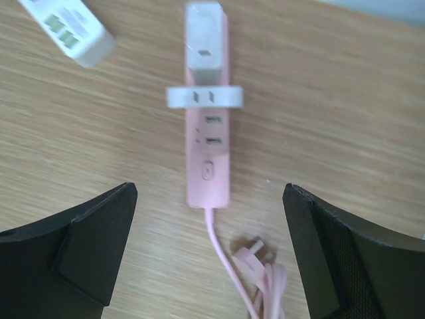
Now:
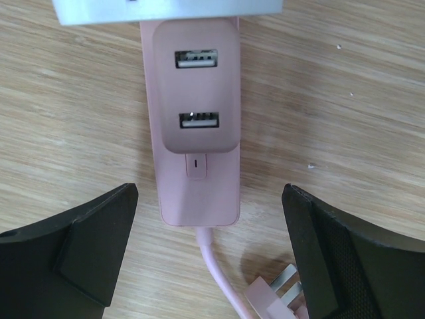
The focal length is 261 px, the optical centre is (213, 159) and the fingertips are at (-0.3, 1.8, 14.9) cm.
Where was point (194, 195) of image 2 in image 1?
[205, 188]
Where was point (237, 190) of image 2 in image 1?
[228, 186]
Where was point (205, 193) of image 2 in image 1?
[211, 186]
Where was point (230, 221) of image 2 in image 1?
[225, 205]
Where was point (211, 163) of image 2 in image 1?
[214, 170]
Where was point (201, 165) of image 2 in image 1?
[210, 170]
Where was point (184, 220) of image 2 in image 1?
[199, 203]
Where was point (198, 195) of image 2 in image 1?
[207, 188]
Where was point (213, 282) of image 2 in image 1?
[214, 258]
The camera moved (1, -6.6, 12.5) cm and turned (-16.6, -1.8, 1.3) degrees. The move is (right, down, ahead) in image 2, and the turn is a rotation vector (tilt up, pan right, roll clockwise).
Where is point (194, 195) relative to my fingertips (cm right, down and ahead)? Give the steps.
Same point in image 1: (205, 188)
Lens distortion: small
With the camera's turn undone = (205, 188) rotated by (16.6, 1.8, -1.3) degrees = (213, 112)
Parallax in y = 112 - 195 = -83 px
Pixels from centre = 112 - 159 = -47 px
Depth = (focal length · move down - pixels from centre · move ahead) / parallax = (261 · (-6.6) - (-47) · 12.5) / (-83) = (-1722.6 - (-587.5)) / (-83) = -1135.1 / (-83) = 13.7 cm
Right of the camera = (x - centre x) · depth / focal length = (194 - 213) · 13.7 / 261 = -1.0 cm
Down from the camera = (y - centre y) · depth / focal length = (195 - 159) · 13.7 / 261 = 1.9 cm
Offset = (right, down, depth) - fingertips = (-1.0, 1.9, 13.7) - (-0.3, 1.8, 14.9) = (-0.7, 0.1, -1.2) cm
Between the fingers? yes
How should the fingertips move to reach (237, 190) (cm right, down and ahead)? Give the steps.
Same point in image 1: (228, 186)
Lens distortion: small
With the camera's turn undone = (228, 186) rotated by (16.6, 1.8, -1.3) degrees = (236, 109)
Parallax in y = 109 - 190 = -81 px
Pixels from centre = 109 - 159 = -50 px
Depth = (focal length · move down - pixels from centre · move ahead) / parallax = (261 · (-6.6) - (-50) · 12.5) / (-81) = (-1722.6 - (-625)) / (-81) = -1097.6 / (-81) = 13.6 cm
Right of the camera = (x - centre x) · depth / focal length = (237 - 213) · 13.6 / 261 = 1.3 cm
Down from the camera = (y - centre y) · depth / focal length = (190 - 159) · 13.6 / 261 = 1.6 cm
Offset = (right, down, depth) - fingertips = (1.3, 1.6, 13.6) - (-0.3, 1.8, 14.9) = (1.6, -0.2, -1.3) cm
Between the fingers? maybe
